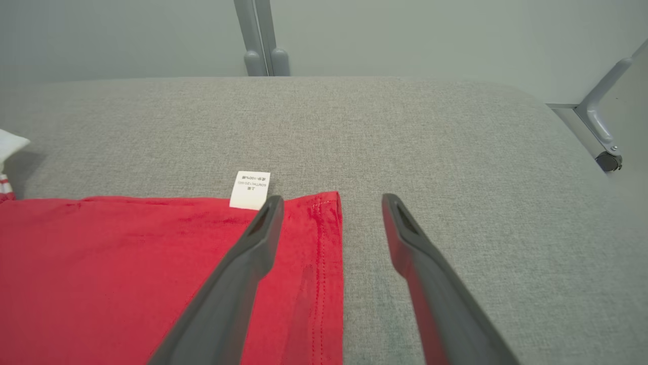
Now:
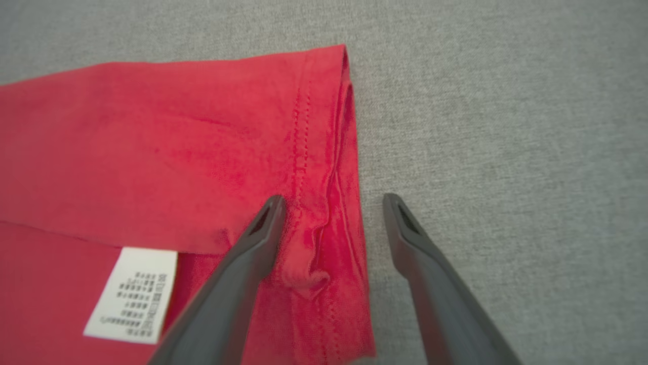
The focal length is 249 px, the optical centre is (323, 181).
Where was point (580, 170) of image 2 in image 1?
out of view
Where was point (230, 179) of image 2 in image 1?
out of view
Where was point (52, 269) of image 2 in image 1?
out of view
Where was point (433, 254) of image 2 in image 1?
on the gripper
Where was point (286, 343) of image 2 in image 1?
out of view
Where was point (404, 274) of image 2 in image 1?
on the gripper
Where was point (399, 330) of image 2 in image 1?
out of view
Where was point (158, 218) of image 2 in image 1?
out of view
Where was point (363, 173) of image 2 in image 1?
out of view
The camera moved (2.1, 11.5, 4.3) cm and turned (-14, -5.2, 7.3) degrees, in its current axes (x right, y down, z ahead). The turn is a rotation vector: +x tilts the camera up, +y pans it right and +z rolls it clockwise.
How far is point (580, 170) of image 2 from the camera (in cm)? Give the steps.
Match in image 1: out of view, so can't triangulate
Depth by eye ≈ 9.7 cm
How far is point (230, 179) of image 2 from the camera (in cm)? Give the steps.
Match in image 1: out of view, so can't triangulate
Depth by eye ≈ 10.9 cm
